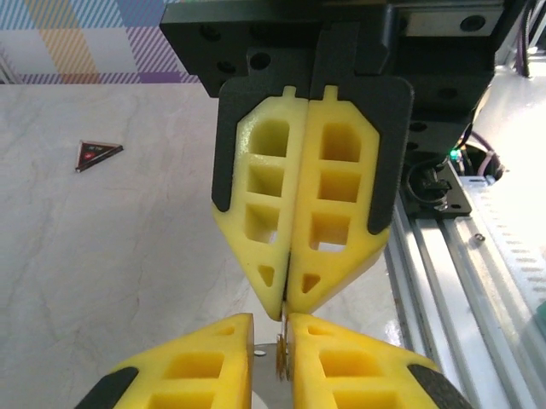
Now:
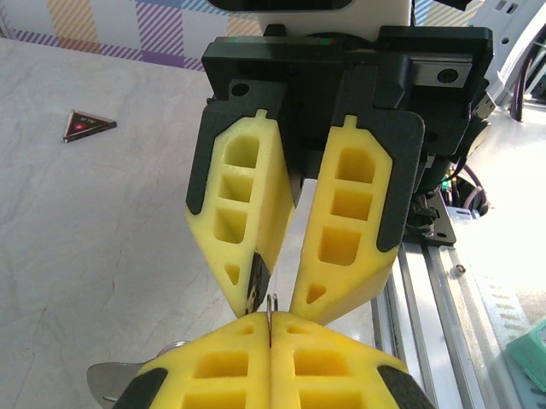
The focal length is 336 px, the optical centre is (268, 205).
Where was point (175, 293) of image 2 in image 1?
[197, 300]
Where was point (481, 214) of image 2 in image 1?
[496, 179]
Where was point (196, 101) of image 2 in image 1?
[196, 112]
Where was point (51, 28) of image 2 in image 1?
[53, 67]
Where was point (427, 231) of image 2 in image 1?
[440, 204]
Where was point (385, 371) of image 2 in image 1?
on the gripper
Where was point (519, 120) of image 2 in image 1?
[526, 76]
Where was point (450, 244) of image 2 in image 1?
[466, 214]
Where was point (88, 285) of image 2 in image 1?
[114, 303]
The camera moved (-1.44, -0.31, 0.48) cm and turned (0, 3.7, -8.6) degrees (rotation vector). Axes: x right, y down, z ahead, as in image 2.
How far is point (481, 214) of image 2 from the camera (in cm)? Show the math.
Match in image 1: (496, 179)
Lens distortion: small
With the camera's turn undone = (496, 179) rotated by (0, -3.7, 8.6) degrees = (467, 211)
Disparity in x = 467 - 481 = -14 px
Pixels from centre = 467 - 268 = 199 px
Depth = (focal length × move right - pixels from centre × move ahead) / disparity = (336 × (-1.44) - 199 × 0.48) / (-14) = (-483.84 - 95.52) / (-14) = -579.36 / (-14) = 41.4 cm
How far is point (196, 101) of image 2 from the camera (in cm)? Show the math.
Match in image 1: (196, 112)
Lens distortion: small
With the camera's turn undone = (196, 112) rotated by (0, -3.7, 8.6) degrees = (188, 99)
Disparity in x = 188 - 196 = -8 px, too small to triangulate
Depth by eye ≈ 53.2 cm
